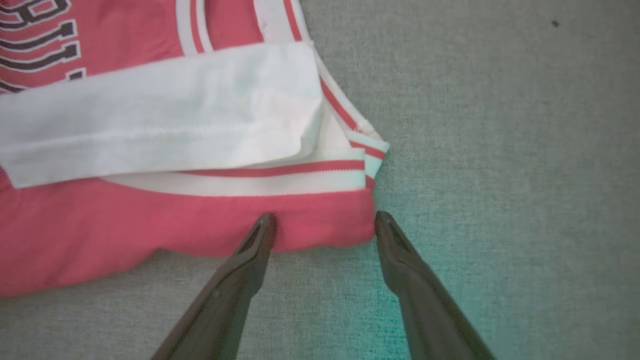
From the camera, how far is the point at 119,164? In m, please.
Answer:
0.095 m
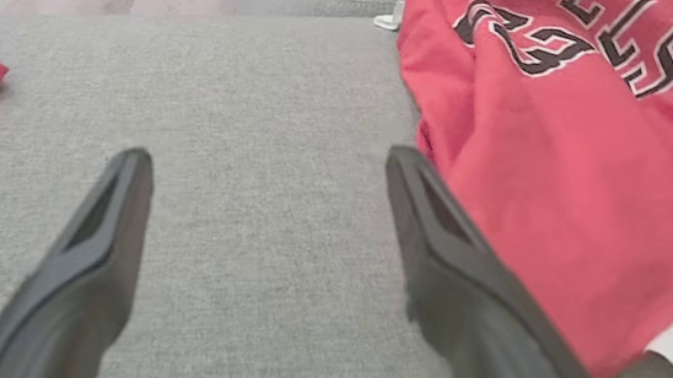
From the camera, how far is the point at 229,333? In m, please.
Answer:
0.203 m
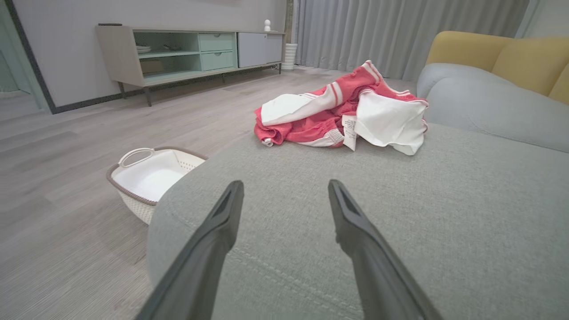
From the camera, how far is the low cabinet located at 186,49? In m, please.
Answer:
1.789 m
